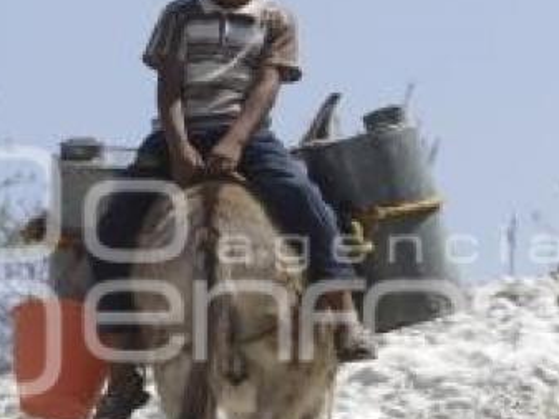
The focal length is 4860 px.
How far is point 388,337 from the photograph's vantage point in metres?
27.4

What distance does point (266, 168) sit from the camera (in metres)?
14.9

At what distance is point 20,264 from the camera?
1417 inches

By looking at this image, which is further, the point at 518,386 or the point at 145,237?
the point at 518,386

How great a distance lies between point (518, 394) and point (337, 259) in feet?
29.5

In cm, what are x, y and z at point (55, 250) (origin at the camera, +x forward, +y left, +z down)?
(1574, 72, 13)

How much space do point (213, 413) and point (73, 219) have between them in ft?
5.24

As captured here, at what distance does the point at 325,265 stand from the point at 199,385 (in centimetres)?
88

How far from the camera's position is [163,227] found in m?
14.6

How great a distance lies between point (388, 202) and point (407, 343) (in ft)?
35.7

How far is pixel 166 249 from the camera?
14514mm

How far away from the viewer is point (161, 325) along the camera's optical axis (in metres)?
14.6

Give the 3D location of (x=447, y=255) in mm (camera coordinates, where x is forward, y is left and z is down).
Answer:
(16564, -570, 158)

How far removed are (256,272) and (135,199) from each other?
1015 mm

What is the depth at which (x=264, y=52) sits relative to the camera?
1523 cm

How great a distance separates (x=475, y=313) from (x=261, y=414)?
1396cm

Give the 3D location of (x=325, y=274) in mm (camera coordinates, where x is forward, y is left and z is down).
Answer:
(14812, -141, 197)

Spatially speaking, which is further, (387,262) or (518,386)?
(518,386)

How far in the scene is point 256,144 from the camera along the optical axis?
49.3 feet

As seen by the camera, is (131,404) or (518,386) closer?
(131,404)

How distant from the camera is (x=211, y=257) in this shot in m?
14.2
